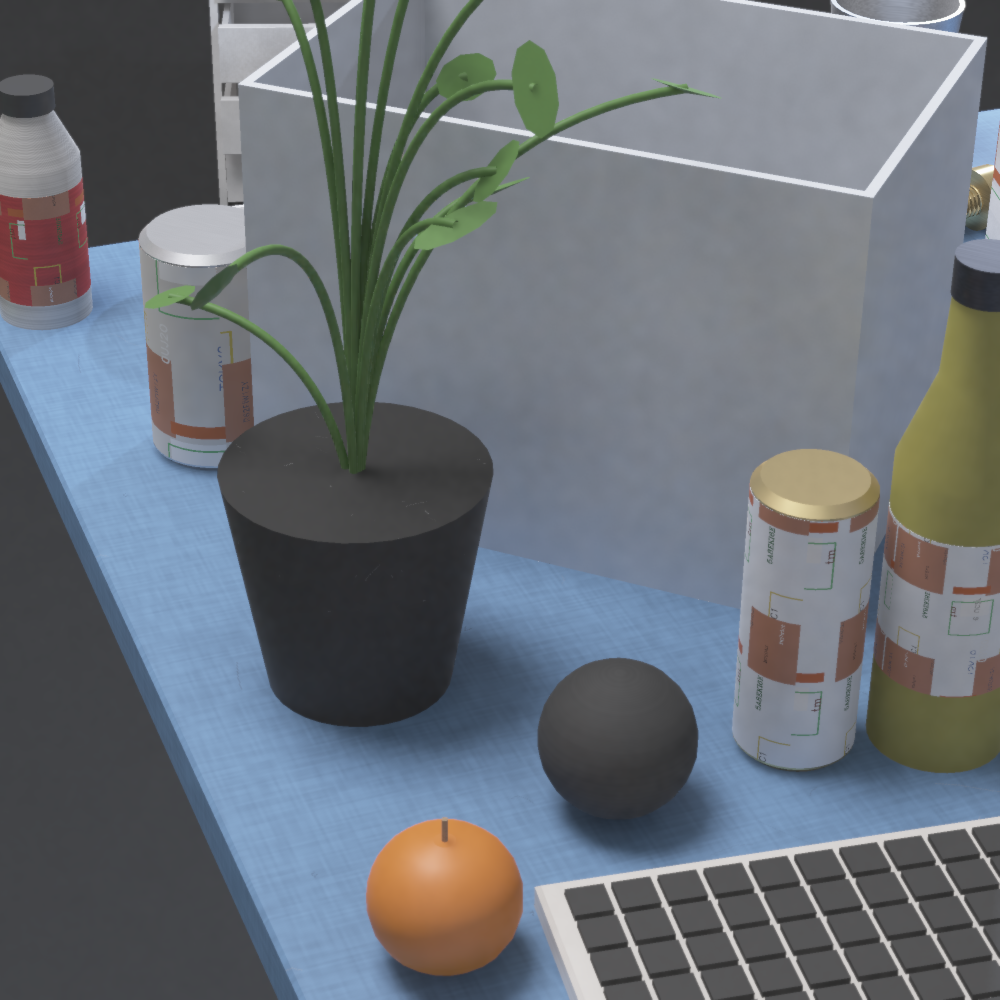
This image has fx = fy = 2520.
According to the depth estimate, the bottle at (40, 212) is 54.4 inches from the camera.
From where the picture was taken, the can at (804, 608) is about 40.6 inches away.
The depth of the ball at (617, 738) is 39.8 inches.
